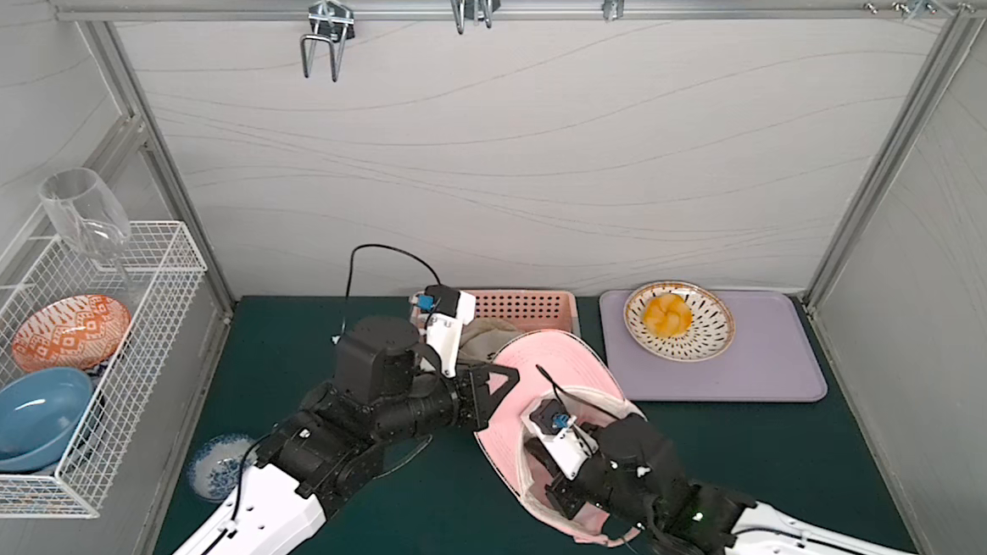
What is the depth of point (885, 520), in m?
0.950
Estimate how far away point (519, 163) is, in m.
1.038
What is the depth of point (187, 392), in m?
1.138
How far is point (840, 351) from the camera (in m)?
1.212
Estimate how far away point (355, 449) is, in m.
0.514
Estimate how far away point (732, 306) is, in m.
1.207
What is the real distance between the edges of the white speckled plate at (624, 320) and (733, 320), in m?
0.201
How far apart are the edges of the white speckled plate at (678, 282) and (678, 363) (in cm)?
17.5
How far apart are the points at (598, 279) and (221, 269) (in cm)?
73.4
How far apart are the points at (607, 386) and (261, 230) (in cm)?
74.4
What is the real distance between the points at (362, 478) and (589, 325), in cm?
77.5
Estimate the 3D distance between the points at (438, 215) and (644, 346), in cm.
44.2
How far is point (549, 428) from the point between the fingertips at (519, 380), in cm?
7.1
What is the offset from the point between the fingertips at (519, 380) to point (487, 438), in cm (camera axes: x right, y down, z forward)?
-3.5, 6.2, -2.6
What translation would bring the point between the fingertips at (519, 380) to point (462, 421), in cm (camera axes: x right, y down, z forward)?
-6.0, 3.8, -7.2
